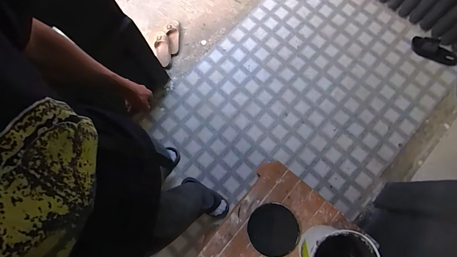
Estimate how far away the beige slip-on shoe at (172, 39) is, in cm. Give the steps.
Opposite edges: (172, 21), (172, 56)
Real size across the line of sight ≈ 21.8 cm
Size in pixels = 56 − 21 = 35 px
Focal length ≈ 250 px
Depth = focal length × real size ÷ size in pixels = 250 × 21.8 ÷ 35 = 155.7 cm
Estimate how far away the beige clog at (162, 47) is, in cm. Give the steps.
Opposite edges: (159, 31), (165, 68)
Real size across the line of sight ≈ 22.7 cm
Size in pixels = √((165 − 159)² + (68 − 31)²) = 37 px
Depth = focal length × real size ÷ size in pixels = 250 × 22.7 ÷ 37 = 153.4 cm
